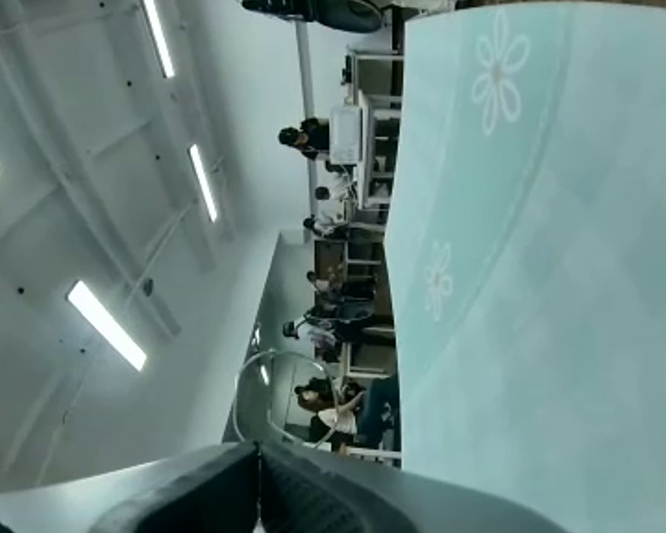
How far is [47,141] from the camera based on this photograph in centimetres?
165.6

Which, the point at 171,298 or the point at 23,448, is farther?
the point at 171,298

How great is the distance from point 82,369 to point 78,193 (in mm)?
1946

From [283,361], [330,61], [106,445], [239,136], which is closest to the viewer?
[106,445]

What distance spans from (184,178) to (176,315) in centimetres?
209.0

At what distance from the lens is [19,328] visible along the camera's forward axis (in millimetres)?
1489

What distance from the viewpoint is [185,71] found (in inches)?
128.02

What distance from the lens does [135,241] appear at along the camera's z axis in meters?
2.999

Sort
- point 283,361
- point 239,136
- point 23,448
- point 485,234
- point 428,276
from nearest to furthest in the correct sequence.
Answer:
point 485,234
point 428,276
point 23,448
point 239,136
point 283,361

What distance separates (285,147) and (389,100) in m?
2.418

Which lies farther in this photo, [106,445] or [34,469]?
[106,445]

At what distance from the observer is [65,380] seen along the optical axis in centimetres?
193.2

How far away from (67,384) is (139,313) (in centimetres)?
130.1

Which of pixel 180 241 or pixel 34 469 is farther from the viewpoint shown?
pixel 180 241

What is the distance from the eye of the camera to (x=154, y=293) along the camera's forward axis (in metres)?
3.200

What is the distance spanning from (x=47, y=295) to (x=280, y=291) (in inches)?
161.27

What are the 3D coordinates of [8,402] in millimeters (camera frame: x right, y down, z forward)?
(-2887, 1169, 1264)

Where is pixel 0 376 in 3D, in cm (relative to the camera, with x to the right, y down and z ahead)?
(-285.0, 88.3, 123.8)

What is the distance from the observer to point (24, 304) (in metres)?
1.568

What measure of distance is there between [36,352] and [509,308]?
3.348 m

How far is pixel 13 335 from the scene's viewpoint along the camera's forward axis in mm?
1428

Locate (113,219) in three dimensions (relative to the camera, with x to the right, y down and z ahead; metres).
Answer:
(-2.285, -0.591, 2.421)

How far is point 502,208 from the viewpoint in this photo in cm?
34.8
